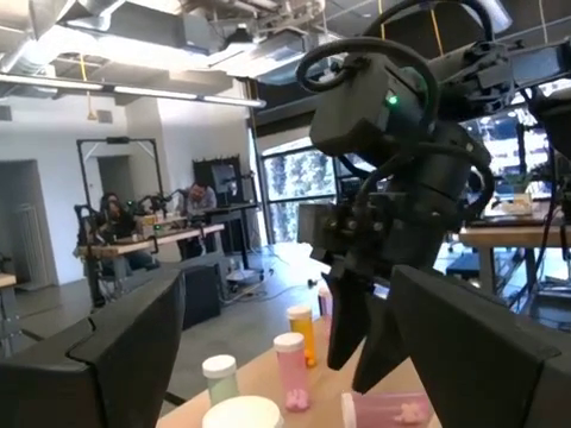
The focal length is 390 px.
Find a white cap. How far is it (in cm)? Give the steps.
Pixel: (219, 366)
Edges: (202, 369), (235, 364)
Size in pixels = √((235 - 202)² + (369 - 364)²) = 33 px
Actual size ≈ 2.6 cm
Distance from the camera = focal length · actual size / size in pixels = 390 · 2.6 / 33 = 30.7 cm
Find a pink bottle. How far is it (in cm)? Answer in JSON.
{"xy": [288, 342], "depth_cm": 33.3}
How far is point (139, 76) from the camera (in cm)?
474.5
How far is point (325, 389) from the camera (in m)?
0.367
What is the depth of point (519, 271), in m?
2.583
